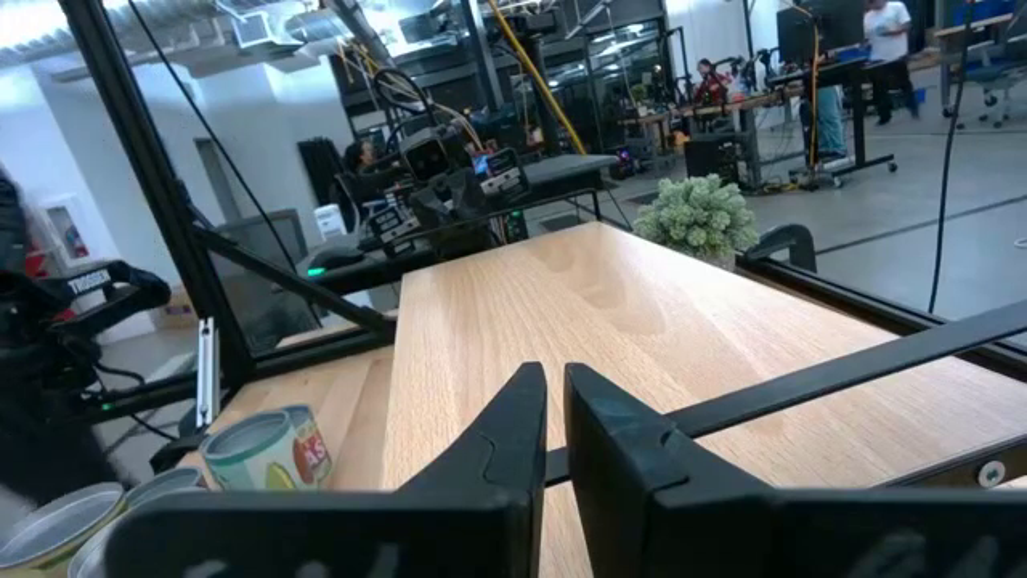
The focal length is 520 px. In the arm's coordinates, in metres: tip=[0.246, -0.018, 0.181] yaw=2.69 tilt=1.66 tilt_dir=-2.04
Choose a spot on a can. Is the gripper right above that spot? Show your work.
Can: at (247, 455)
Where the gripper would land: below the picture
Error right in the picture ≈ -0.233 m
Error up in the picture ≈ 0.230 m
Picture right, in the arm's axes = (cos(yaw), sin(yaw)) = (cos(2.69), sin(2.69)) = (-0.900, 0.436)
Picture up, in the arm's axes = (-sin(yaw), cos(yaw)) = (-0.436, -0.900)
Move = error right × picture right + error up × picture up = -0.233 × (-0.900, 0.436) + 0.230 × (-0.436, -0.900) = (0.109, -0.309) m
Goal = tip + move = (0.246, -0.018) + (0.109, -0.309) = (0.355, -0.327) m
Distance to move = √(0.109² + (-0.309)²) = 0.328 m
Lined up (within 0.02 m)? 0.328 ≥ 0.02, so no
